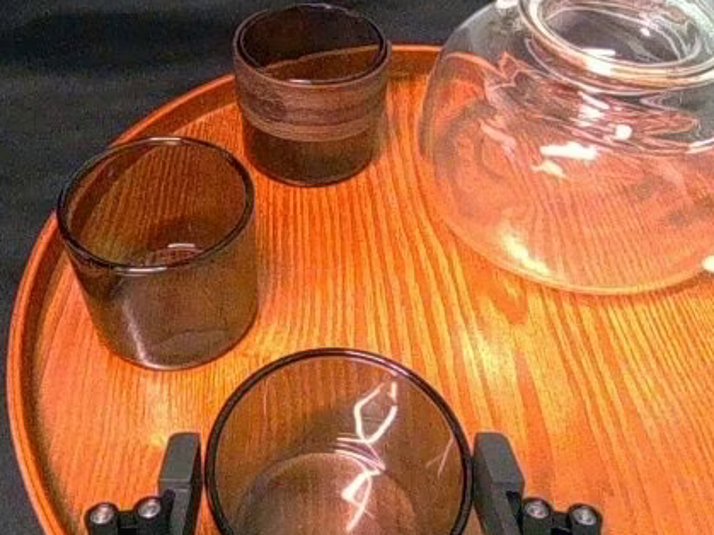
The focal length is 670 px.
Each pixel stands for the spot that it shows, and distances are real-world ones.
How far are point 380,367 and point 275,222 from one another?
0.432 ft

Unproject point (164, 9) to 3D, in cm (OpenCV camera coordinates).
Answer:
(-13.0, -17.4, 44.0)

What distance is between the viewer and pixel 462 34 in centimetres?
28.2

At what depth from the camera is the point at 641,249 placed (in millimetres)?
254

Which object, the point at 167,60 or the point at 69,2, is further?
the point at 69,2

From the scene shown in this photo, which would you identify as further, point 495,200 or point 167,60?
point 167,60

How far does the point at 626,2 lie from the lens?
0.800 feet

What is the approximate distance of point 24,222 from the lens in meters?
0.300

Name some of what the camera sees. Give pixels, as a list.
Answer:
- smoky clear glass (336, 510)

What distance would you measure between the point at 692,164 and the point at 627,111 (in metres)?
0.029

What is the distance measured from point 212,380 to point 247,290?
3.6 cm

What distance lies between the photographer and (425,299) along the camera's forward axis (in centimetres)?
27.8

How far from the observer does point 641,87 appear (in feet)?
0.770

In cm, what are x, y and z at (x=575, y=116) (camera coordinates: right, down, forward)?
(7.7, -5.4, 24.1)

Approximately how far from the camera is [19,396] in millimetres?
220

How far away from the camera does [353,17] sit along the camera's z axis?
1.046 ft

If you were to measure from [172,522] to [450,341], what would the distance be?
0.460ft

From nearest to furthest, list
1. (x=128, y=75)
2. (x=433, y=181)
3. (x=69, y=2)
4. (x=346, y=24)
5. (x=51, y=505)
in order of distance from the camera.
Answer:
(x=51, y=505)
(x=433, y=181)
(x=346, y=24)
(x=128, y=75)
(x=69, y=2)
